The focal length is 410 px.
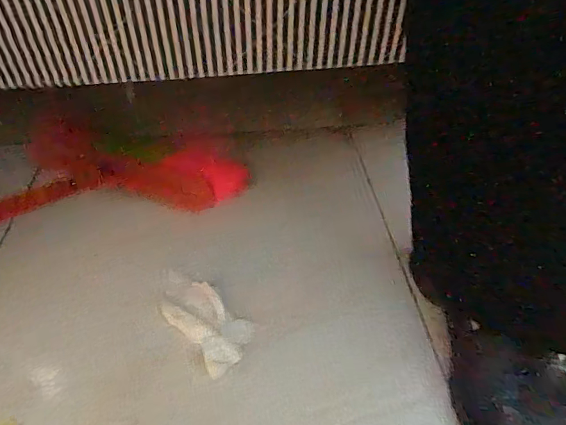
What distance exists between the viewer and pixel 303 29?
0.388m

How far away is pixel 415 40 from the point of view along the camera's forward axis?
1.228ft

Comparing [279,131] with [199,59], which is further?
[279,131]

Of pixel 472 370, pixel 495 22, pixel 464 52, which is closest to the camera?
pixel 495 22

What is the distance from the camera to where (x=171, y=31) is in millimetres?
362

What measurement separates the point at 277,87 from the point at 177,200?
0.184 meters

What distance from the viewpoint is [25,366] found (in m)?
0.452

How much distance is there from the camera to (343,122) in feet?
1.516

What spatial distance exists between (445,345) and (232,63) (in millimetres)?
346

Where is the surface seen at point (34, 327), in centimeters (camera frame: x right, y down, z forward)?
(-31.5, 14.4, 48.1)

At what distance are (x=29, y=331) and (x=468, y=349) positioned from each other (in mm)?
485

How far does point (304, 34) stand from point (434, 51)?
4.49 inches

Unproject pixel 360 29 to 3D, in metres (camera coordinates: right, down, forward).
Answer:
(0.070, -0.176, 0.395)

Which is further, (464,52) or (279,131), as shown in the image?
(279,131)

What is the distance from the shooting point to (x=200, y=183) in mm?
498

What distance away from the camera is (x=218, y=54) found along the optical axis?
38.8cm

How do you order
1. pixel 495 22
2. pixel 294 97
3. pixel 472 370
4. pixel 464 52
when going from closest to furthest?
1. pixel 495 22
2. pixel 464 52
3. pixel 472 370
4. pixel 294 97

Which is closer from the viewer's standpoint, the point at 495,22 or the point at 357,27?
the point at 495,22

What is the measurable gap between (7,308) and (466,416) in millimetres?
499

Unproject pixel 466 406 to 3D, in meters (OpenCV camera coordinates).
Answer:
(0.155, 0.167, 0.412)

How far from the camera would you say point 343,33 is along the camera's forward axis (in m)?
0.394

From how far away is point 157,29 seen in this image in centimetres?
35.9

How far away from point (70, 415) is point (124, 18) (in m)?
0.448
